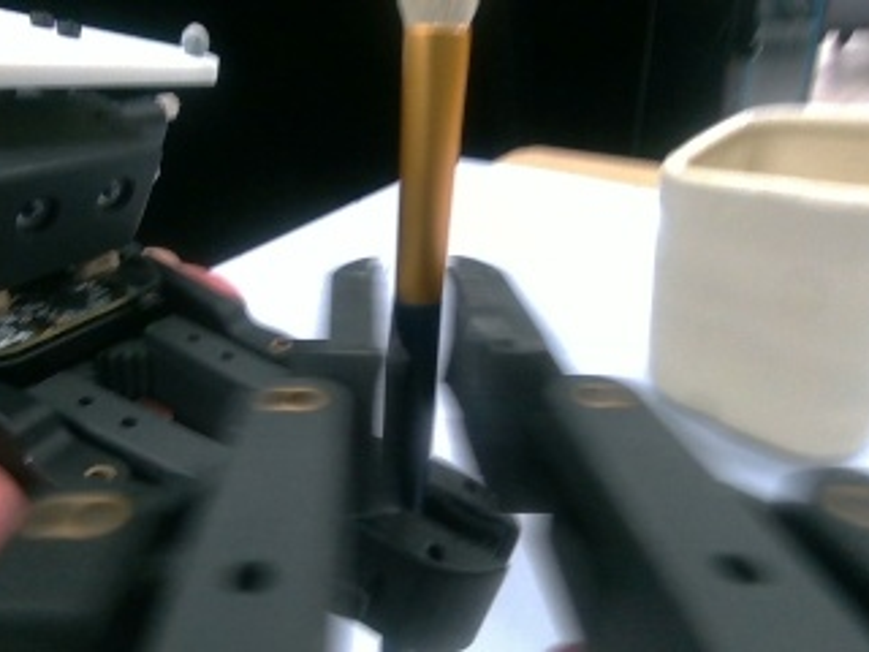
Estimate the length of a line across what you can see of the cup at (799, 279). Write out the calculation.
True span ≈ 13.5 cm
Edges: (787, 453), (812, 106)
Span in pixels = √((812 - 787)² + (453 - 106)²) = 348 px
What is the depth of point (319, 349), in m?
0.08
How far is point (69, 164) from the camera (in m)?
0.11
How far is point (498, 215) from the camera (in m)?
0.46
